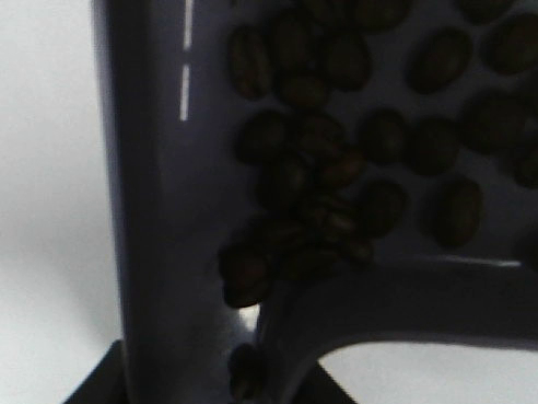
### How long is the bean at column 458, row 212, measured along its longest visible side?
Roughly 0.016 m.

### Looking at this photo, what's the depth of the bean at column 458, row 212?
Roughly 0.121 m.

